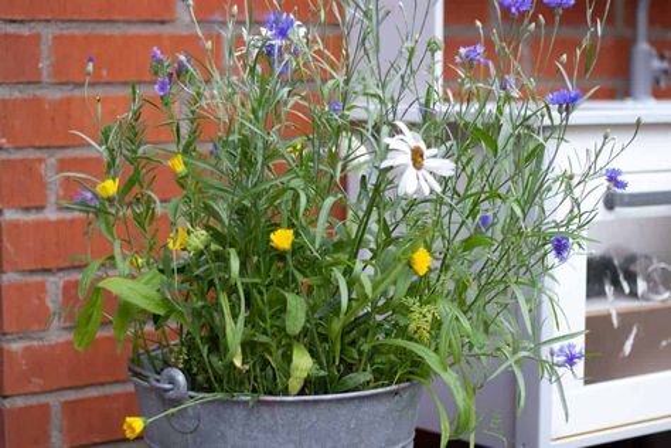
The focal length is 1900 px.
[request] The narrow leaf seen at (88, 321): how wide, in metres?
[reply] 0.02 metres
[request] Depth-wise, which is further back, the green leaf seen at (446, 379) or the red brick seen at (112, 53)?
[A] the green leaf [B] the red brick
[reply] B
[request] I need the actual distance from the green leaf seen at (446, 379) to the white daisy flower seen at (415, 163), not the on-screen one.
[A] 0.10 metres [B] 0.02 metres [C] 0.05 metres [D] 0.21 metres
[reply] D
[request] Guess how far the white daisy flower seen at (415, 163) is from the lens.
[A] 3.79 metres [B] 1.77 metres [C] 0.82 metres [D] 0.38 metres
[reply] B
